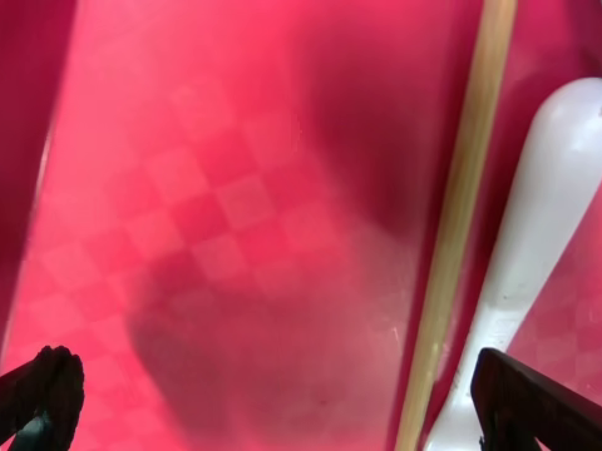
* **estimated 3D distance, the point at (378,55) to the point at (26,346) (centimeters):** 13
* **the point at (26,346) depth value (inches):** 5
